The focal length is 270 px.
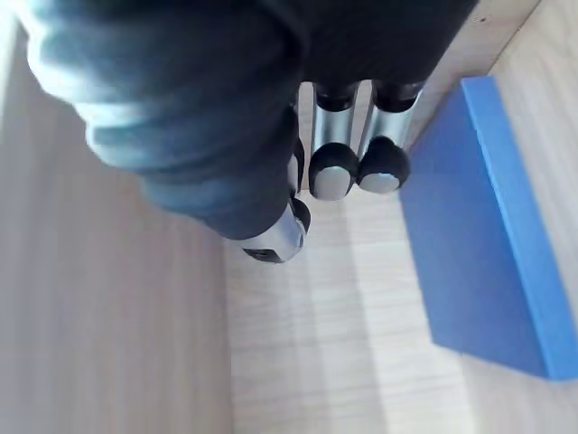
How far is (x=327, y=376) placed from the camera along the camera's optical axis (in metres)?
0.395

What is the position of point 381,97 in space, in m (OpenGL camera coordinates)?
(0.042, 0.054, -0.113)

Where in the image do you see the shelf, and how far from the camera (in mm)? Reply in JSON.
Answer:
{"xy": [307, 344], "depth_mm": 408}

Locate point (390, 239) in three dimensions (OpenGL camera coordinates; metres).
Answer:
(0.187, -0.020, -0.467)

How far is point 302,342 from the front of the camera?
40.8 cm

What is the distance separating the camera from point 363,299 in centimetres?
43.3

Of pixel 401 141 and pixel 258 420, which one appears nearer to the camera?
pixel 401 141

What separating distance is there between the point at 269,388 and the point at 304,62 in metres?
0.424

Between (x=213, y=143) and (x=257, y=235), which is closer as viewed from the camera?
(x=213, y=143)

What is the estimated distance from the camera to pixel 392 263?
1.486 ft

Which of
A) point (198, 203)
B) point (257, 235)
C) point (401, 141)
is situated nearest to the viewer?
point (198, 203)

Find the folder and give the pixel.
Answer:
(482, 244)

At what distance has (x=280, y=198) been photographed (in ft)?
0.260

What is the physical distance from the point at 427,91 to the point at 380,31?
11.17 inches

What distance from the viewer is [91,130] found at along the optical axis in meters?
0.052

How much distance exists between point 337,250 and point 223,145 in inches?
16.75

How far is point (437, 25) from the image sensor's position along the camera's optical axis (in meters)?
0.060

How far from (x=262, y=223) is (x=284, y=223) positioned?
1.5cm

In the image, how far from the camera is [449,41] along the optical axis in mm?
67
